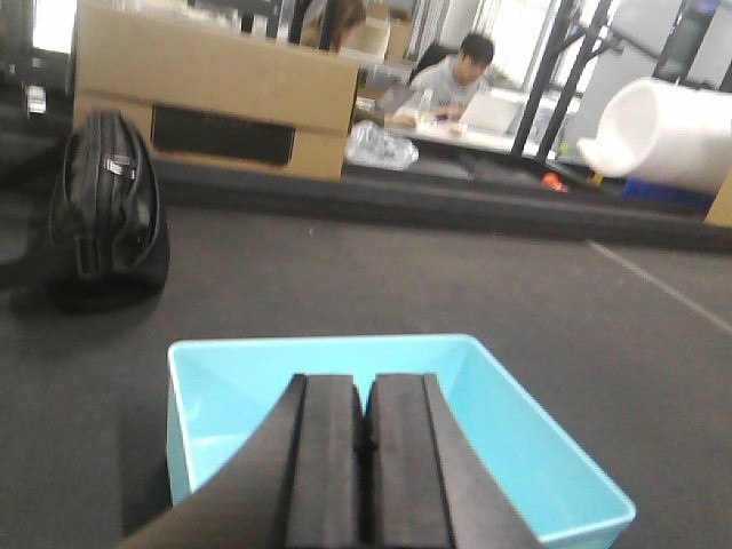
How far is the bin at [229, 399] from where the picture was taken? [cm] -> The camera is 51.5 centimeters from the bin at [229, 399].
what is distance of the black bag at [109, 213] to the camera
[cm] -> Looks like 63.2 centimeters.
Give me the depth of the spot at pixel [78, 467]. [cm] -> Approximately 46.9 centimeters.
